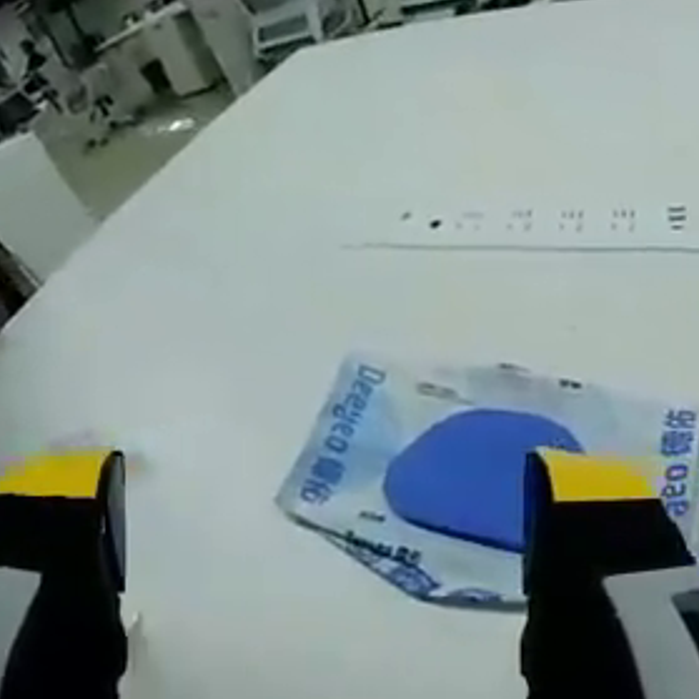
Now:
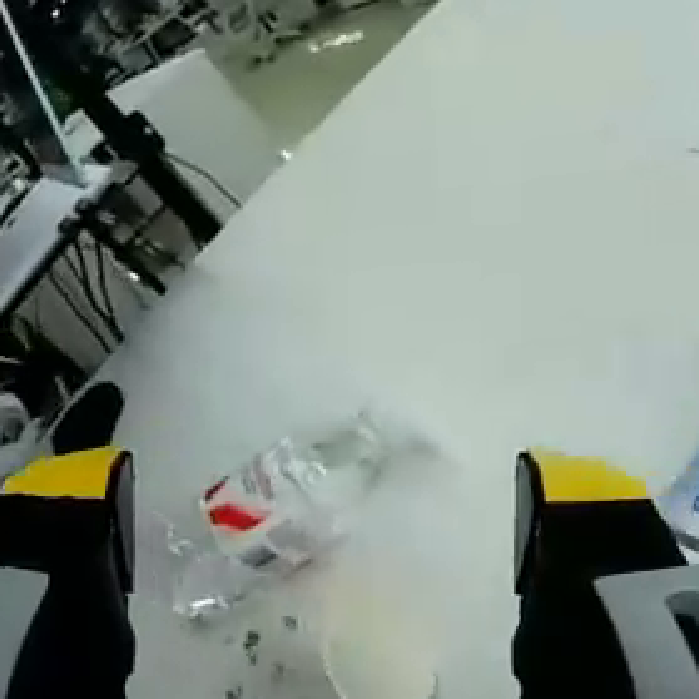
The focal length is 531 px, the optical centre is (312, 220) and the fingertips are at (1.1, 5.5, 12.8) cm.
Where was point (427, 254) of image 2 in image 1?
[162, 323]
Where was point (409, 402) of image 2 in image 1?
[138, 429]
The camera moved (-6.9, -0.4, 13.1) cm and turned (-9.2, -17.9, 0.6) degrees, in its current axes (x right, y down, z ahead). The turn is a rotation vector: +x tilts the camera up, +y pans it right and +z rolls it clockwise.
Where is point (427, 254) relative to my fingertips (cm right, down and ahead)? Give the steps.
Same point in image 1: (162, 323)
Lens distortion: too large to triangulate
Estimated depth ≈ 37.5 cm
Right of the camera = (x - centre x) * depth / focal length = (427 - 312) * 37.5 / 531 = 8.1 cm
Down from the camera = (y - centre y) * depth / focal length = (254 - 220) * 37.5 / 531 = 2.4 cm
From the fingertips = (right, down, depth) - fingertips = (8.1, 2.4, 37.5) - (1.1, 5.5, 12.8) = (7.0, -3.1, 24.7) cm
Between the fingers? no
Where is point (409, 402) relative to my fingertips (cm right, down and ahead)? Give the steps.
Same point in image 1: (138, 429)
Lens distortion: too large to triangulate
Estimated depth ≈ 28.8 cm
Right of the camera ≈ 5.5 cm
Down from the camera ≈ 10.5 cm
From the fingertips = (right, down, depth) - fingertips = (5.5, 10.5, 28.8) - (1.1, 5.5, 12.8) = (4.4, 5.0, 16.0) cm
Between the fingers? no
